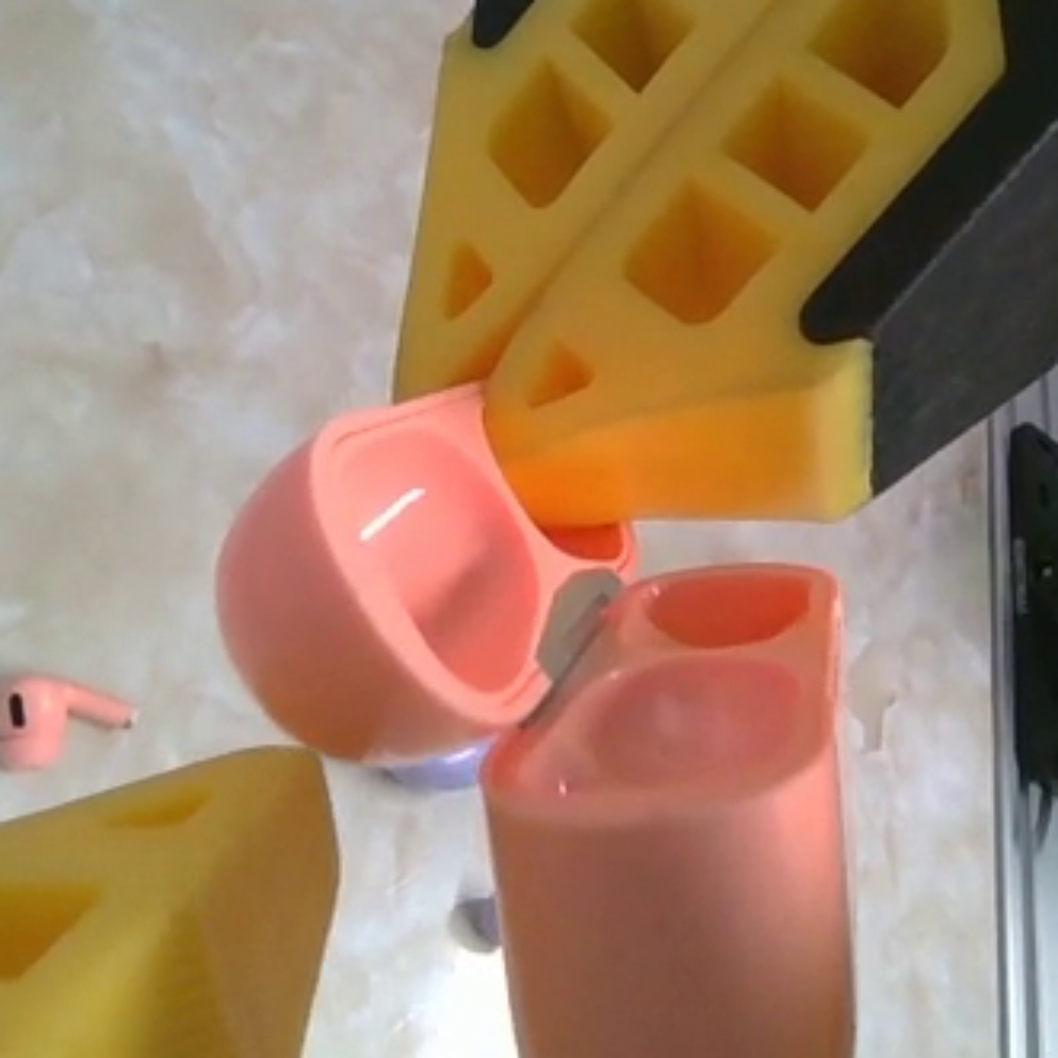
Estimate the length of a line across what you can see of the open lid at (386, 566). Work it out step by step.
Physical size ≈ 2.2 cm
Endpoints: (279, 468), (539, 705)
Apparent size = sqrt((539 - 279)^2 + (705 - 468)^2) = 352 px
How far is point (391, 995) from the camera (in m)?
0.314
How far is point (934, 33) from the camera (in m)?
0.101
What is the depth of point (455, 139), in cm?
11.3
